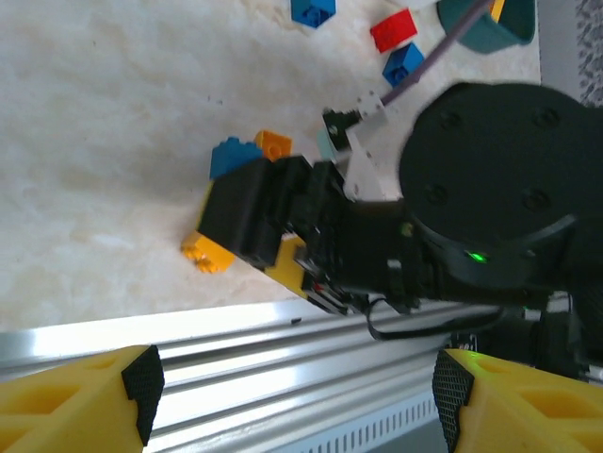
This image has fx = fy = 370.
How far does the hand need to go straight ahead to be even with the larger orange brick @ 274,144? Reply in plain English.
Looking down the gripper's axis, the fingertips are behind the larger orange brick @ 274,144 by 10.0 inches.

how far do I still have to push forward to be even with the metal rail @ 283,359
Reply in plain English.
To be level with the metal rail @ 283,359, the gripper must still advance 7.4 inches.

Determine the left-right offset of the larger orange brick @ 274,144 from the fingertips. Reply in plain English.
The TCP must translate sideways to align with the larger orange brick @ 274,144, by 0.8 inches left.

Which way is the metal rail @ 283,359 from the gripper, left or right? Reply in plain English.
With the gripper as reference, the metal rail @ 283,359 sits to the left.

